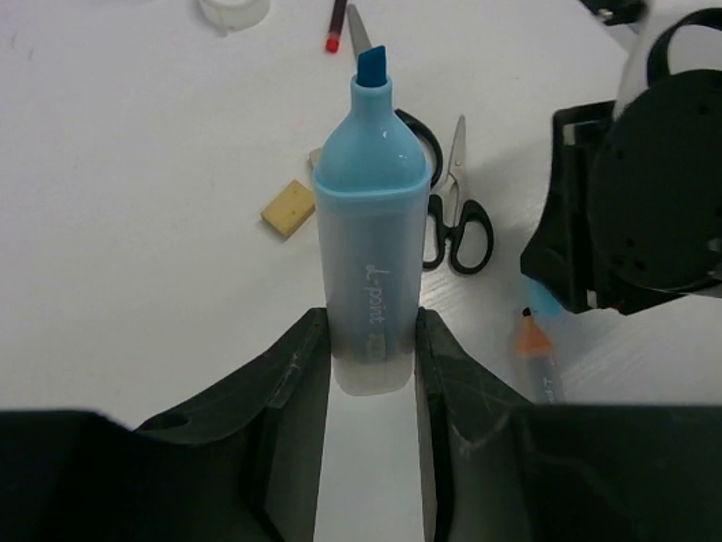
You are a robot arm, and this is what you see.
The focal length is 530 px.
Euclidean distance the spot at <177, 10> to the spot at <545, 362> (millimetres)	350
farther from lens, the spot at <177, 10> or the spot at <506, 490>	spot at <177, 10>
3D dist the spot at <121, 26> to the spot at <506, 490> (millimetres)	425
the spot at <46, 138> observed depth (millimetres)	354
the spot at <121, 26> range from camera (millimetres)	378
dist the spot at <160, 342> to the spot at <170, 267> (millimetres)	46
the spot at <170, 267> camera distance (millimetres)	336
